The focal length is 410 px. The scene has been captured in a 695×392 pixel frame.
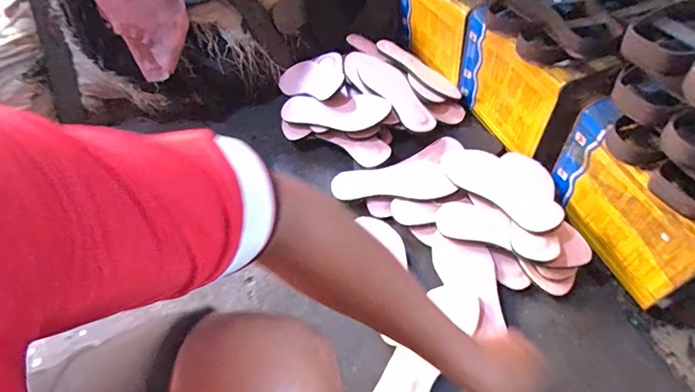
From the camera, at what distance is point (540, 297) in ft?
2.19

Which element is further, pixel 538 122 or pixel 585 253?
pixel 538 122

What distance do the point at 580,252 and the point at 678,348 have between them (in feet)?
0.65

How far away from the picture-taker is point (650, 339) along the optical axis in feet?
2.06

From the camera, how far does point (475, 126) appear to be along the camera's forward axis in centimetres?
89.5

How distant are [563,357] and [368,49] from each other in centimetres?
74.3

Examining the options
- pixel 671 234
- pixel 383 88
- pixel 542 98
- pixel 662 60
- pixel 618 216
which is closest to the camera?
pixel 662 60

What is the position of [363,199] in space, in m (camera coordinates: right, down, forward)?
(0.030, 0.007, 0.795)

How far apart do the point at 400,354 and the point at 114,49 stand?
0.85 m

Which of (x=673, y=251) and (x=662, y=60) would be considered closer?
(x=662, y=60)

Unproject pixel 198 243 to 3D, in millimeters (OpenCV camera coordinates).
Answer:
(-88, 28, 239)

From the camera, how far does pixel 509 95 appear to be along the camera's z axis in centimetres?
78.9

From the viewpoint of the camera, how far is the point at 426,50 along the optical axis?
0.98 meters

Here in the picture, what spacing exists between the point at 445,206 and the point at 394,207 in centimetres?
9.4

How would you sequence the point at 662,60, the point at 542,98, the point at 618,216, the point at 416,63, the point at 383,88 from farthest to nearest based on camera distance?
the point at 416,63, the point at 383,88, the point at 542,98, the point at 618,216, the point at 662,60

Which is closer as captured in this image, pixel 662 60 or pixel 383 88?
pixel 662 60

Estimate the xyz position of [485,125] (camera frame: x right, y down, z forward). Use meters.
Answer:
(0.304, -0.155, 0.896)

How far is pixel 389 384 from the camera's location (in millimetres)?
592

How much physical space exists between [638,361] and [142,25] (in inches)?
42.55

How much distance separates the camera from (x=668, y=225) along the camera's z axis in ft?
1.77

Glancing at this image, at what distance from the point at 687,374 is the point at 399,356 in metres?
0.42

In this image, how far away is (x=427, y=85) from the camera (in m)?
0.92

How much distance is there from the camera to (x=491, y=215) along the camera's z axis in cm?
70.2
